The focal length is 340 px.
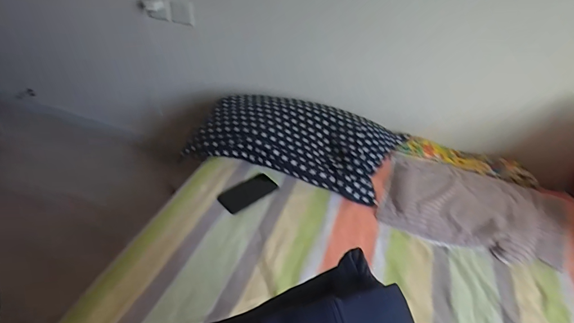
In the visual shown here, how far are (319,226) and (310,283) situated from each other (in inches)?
20.09

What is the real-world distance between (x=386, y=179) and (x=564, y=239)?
0.492 metres

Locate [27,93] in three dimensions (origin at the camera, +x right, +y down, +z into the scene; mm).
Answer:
(-1413, -373, 1865)

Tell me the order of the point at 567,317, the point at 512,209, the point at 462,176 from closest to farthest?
the point at 567,317 < the point at 512,209 < the point at 462,176

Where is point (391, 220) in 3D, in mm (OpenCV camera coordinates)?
(279, 157, 914)

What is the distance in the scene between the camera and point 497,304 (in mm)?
759

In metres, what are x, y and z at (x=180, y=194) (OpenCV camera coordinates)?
(-0.298, 0.092, 0.956)

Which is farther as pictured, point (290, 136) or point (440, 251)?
point (290, 136)

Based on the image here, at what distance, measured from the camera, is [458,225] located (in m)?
0.903

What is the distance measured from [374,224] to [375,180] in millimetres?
158

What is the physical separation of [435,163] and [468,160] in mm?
132

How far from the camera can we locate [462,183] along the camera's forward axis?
1043 mm

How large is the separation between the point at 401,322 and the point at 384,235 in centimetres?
59.6

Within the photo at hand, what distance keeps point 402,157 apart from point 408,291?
19.15 inches

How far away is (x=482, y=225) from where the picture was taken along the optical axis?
90.4 cm

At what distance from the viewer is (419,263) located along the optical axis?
2.710 feet

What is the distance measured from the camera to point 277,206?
927mm

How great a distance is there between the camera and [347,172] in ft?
3.228

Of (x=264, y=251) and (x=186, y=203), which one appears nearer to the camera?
(x=264, y=251)

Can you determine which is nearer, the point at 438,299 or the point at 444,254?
the point at 438,299

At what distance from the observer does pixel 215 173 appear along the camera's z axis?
3.360 ft

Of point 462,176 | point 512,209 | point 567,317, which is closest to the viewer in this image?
point 567,317

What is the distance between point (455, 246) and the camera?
87.7cm
